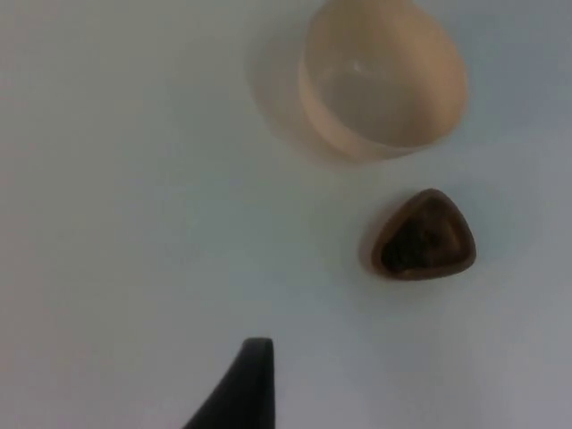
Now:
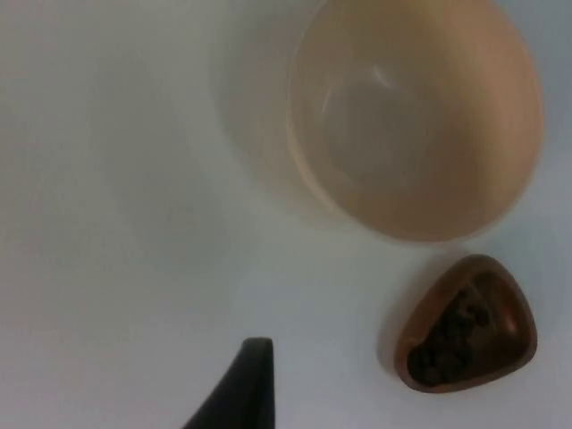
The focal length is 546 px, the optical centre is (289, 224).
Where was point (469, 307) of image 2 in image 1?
[425, 221]
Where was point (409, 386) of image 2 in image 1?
[383, 274]
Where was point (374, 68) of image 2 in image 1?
[355, 65]
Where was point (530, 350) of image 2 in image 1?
[471, 257]
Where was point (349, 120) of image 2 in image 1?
[337, 96]
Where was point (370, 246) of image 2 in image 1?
[352, 180]
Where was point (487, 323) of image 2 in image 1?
[439, 235]
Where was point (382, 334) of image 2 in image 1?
[362, 242]
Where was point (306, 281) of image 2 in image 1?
[306, 197]
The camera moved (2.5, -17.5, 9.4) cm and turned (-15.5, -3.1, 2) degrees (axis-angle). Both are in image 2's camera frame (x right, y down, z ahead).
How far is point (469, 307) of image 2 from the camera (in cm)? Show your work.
Same point in image 1: (425, 221)
Lens distortion: small
Without the rotation = (425, 221) rotated by (15.5, 3.1, -2) degrees = (460, 62)
Disparity in y = 62 - 307 = -245 px
Pixels from centre = 62 - 224 = -162 px
Depth = (focal length * move down - pixels from centre * move ahead) / disparity = (546 * (-17.5) - (-162) * 9.4) / (-245) = (-9555 - (-1522.8)) / (-245) = -8032.2 / (-245) = 32.8 cm
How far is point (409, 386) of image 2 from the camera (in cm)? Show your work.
Same point in image 1: (383, 274)
Lens distortion: small
Without the rotation = (383, 274) rotated by (15.5, 3.1, -2) degrees = (414, 121)
Disparity in y = 121 - 386 = -265 px
Pixels from centre = 121 - 224 = -103 px
Depth = (focal length * move down - pixels from centre * move ahead) / disparity = (546 * (-17.5) - (-103) * 9.4) / (-265) = (-9555 - (-968.2)) / (-265) = -8586.8 / (-265) = 32.4 cm
